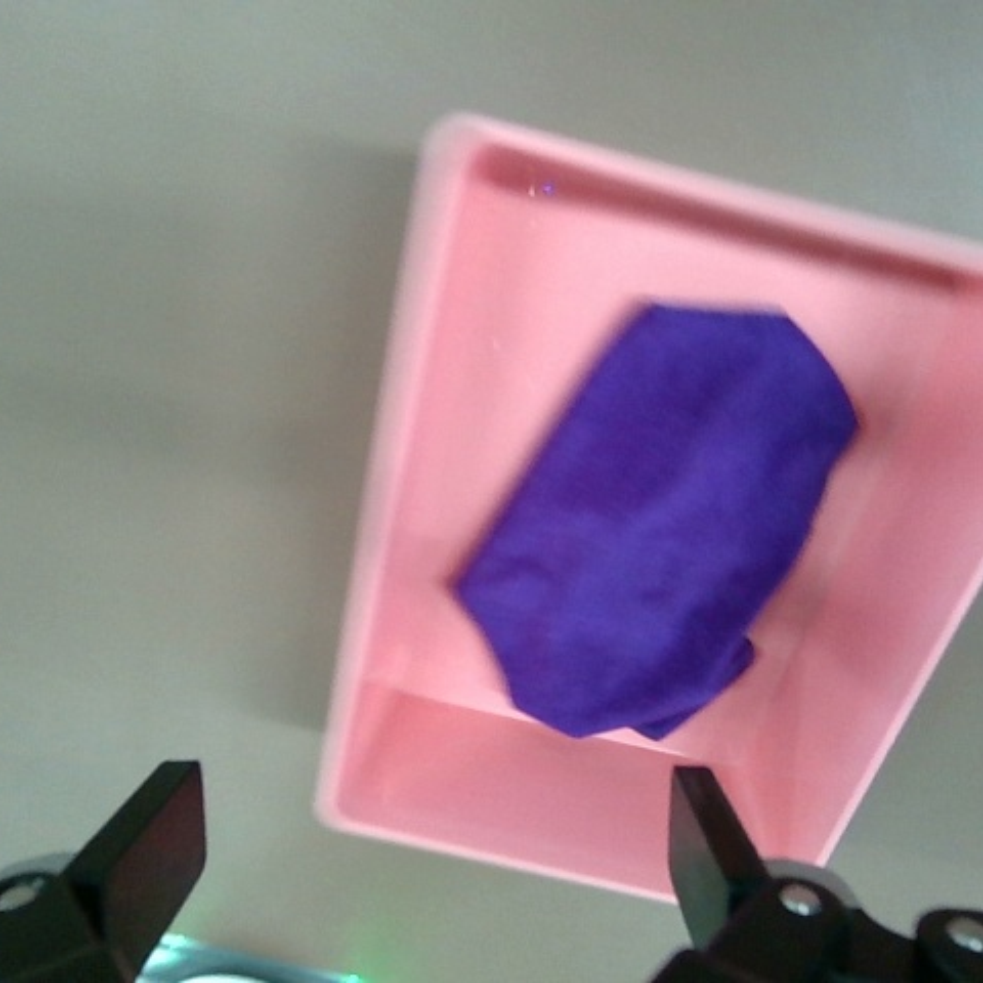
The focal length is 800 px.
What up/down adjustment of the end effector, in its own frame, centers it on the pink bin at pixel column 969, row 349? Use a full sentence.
The gripper's vertical error to the pink bin at pixel column 969, row 349, expressed in its own frame, is 0.102 m up.
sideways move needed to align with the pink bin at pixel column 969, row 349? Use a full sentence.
Measured sideways from the fingers, the position of the pink bin at pixel column 969, row 349 is 0.222 m to the right.
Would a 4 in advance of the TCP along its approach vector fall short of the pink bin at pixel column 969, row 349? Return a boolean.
True
